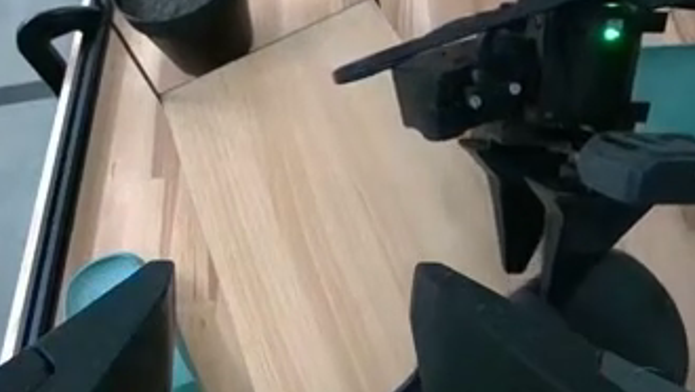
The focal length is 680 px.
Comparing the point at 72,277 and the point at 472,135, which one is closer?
the point at 472,135

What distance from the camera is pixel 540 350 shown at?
0.080 metres

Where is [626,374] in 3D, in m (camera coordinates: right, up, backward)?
(0.028, -0.018, -0.076)

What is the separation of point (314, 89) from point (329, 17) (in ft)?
0.246

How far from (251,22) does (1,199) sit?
1.493 m

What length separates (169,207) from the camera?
1.854ft

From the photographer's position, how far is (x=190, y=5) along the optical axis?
541 mm

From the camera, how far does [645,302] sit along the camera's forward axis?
0.380 m

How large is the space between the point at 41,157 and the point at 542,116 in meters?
1.807

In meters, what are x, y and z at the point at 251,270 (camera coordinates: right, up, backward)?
(-0.068, -0.052, -0.474)

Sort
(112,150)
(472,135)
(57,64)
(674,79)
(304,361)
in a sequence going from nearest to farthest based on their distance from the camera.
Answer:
(472,135) → (304,361) → (674,79) → (112,150) → (57,64)

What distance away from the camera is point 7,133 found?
1922 millimetres

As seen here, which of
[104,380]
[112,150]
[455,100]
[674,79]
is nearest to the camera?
[104,380]

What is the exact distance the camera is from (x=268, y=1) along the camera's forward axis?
2.178ft

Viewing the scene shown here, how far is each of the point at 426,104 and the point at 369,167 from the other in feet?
0.593

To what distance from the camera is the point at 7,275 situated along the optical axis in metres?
1.675

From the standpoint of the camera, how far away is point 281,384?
1.419 ft

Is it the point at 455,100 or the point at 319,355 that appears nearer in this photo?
the point at 455,100

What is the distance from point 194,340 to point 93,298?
3.49 inches

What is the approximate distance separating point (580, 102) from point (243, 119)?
0.966ft

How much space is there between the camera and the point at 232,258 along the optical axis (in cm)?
48.1

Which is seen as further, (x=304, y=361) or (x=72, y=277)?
(x=72, y=277)

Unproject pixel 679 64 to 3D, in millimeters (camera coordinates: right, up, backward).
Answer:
(229, 93, -514)
